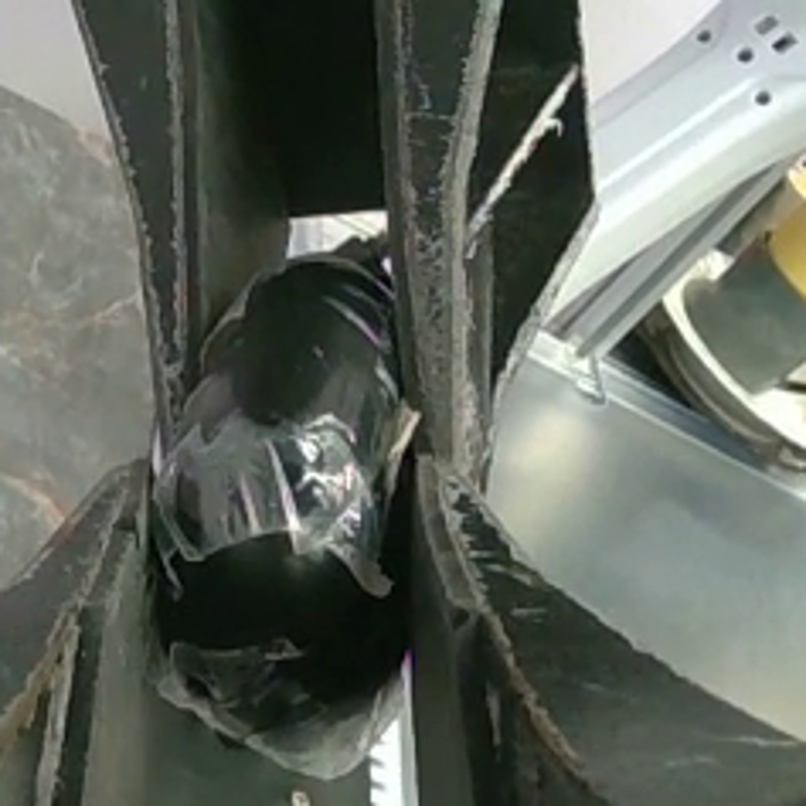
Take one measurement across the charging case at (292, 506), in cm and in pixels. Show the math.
Physical size ~ 2.5 cm
Edges: (150, 502), (398, 510)
Size in pixels = sqrt((398 - 150)**2 + (510 - 502)**2) = 248 px
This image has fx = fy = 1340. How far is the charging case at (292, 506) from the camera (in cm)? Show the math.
Distance from the camera = focal length * physical size / size in pixels = 1340 * 2.5 / 248 = 13.5 cm
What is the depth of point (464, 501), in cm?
13.0
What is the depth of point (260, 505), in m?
0.13
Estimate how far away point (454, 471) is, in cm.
14.0
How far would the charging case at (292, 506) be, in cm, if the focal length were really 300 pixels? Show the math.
Distance from the camera = focal length * physical size / size in pixels = 300 * 2.5 / 248 = 3.0 cm
